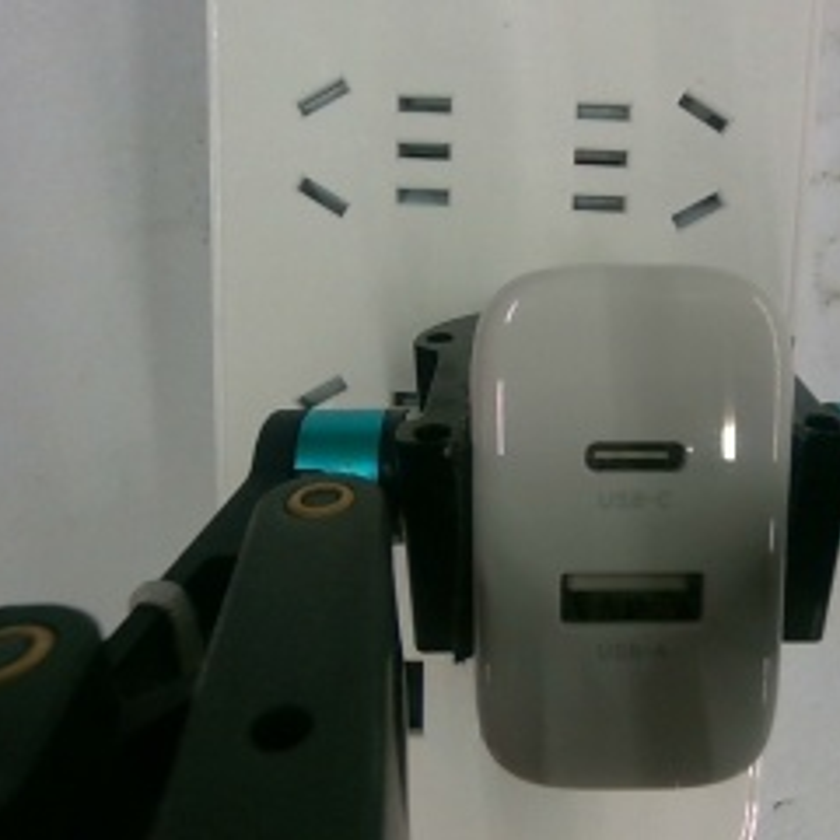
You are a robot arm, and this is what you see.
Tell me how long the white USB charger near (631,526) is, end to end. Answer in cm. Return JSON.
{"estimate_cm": 5.5}

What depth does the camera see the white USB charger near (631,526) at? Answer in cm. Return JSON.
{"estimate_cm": 7.8}

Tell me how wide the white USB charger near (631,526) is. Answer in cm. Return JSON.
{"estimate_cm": 3.2}

